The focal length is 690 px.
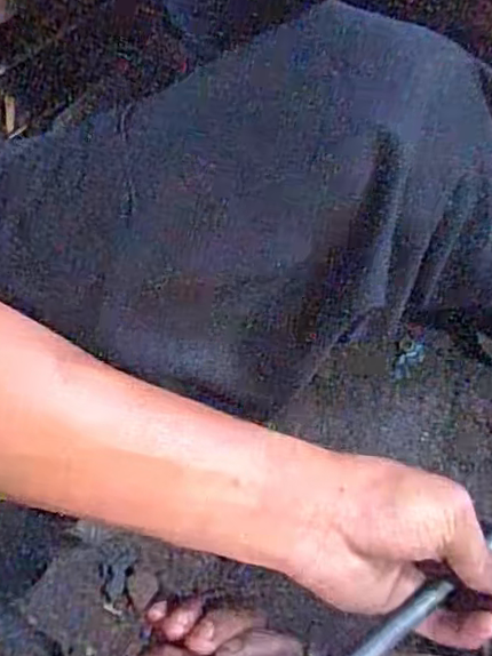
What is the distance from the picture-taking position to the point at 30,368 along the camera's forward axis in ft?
0.956

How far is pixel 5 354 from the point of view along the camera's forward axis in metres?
0.289

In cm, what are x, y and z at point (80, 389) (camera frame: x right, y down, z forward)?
(-7.0, 2.5, 29.8)

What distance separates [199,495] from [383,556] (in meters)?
0.088

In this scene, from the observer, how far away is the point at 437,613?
34.4 centimetres

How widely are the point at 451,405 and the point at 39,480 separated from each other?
18.93 inches

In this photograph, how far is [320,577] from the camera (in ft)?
1.043

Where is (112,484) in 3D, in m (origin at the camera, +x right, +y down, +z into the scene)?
(-0.056, 0.065, 0.298)

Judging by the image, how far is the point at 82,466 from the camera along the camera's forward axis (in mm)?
295

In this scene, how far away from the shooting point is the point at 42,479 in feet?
0.966

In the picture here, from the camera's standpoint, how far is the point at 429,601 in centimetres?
33.9

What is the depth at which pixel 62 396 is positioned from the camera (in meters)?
0.294

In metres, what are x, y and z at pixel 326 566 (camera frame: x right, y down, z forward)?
(0.037, 0.106, 0.315)

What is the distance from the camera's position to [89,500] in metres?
0.300
